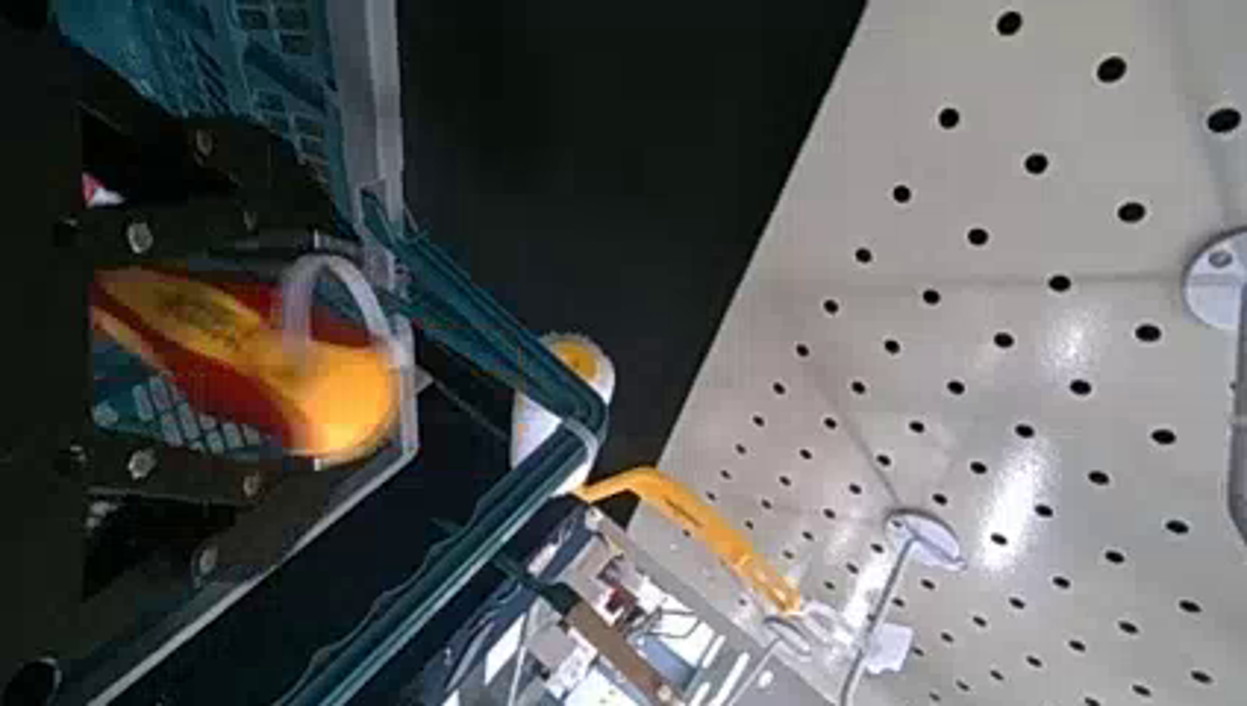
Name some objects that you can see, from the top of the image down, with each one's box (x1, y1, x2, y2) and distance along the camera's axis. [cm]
- white pegboard: [662, 0, 1247, 706], 22.9 cm
- teal plastic basket: [53, 0, 606, 703], 21.1 cm
- white bottle with yellow cap: [509, 332, 615, 494], 28.2 cm
- yellow plastic hook: [574, 468, 803, 615], 29.4 cm
- metal pegboard hook: [838, 509, 965, 706], 30.1 cm
- metal pegboard hook: [723, 615, 815, 706], 43.2 cm

